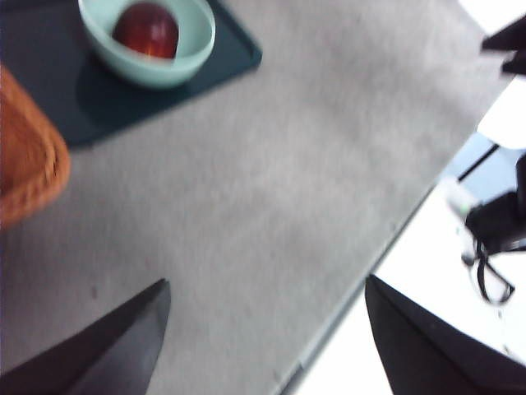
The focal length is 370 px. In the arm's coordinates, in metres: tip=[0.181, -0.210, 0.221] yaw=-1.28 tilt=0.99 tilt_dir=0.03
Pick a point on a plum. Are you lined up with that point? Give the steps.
Plum: at (146, 29)
Going straight down, the gripper lands at: (173, 375)
Gap right in the image ~ -0.074 m
Gap up in the image ~ 0.278 m
Image right, in the arm's axes = (cos(yaw), sin(yaw)) = (cos(-1.28), sin(-1.28)) = (0.287, -0.958)
Image up, in the arm's axes = (-sin(yaw), cos(yaw)) = (0.958, 0.287)
Move = gap right * image right + gap up * image up = -0.074 * (0.287, -0.958) + 0.278 * (0.958, 0.287) = (0.245, 0.151) m
New position = tip + move = (0.181, -0.210) + (0.245, 0.151) = (0.426, -0.059) m
Distance to move = sqrt(0.245**2 + 0.151**2) = 0.288 m
Lined up (within 0.02 m)? 0.288 >= 0.02, so no
